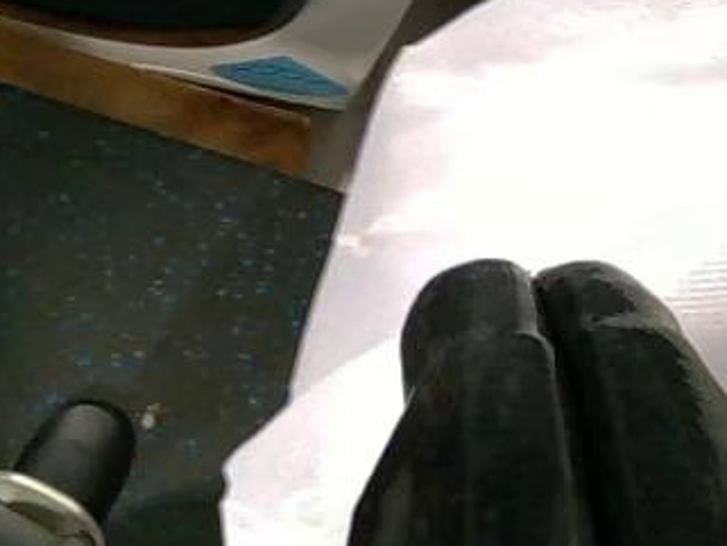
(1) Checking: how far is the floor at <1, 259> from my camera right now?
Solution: About 646 mm
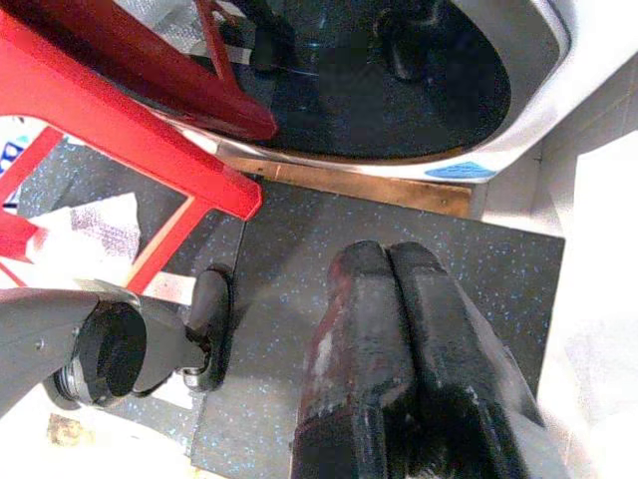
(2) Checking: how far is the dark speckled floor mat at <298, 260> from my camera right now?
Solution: About 645 mm
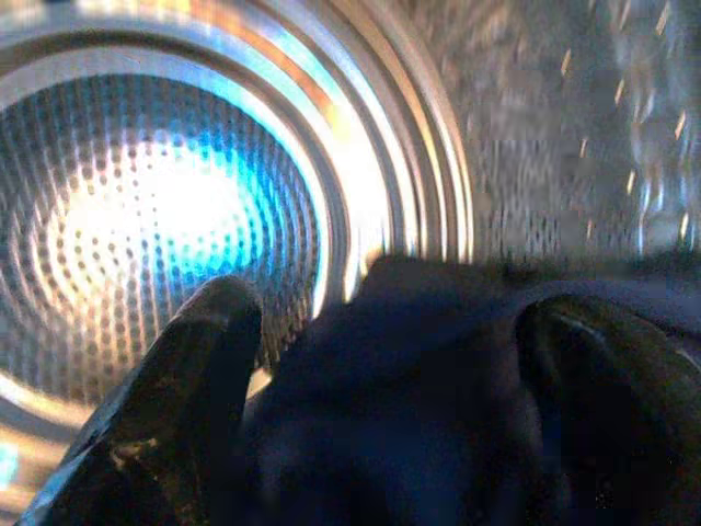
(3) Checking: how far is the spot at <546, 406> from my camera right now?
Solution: About 90 mm
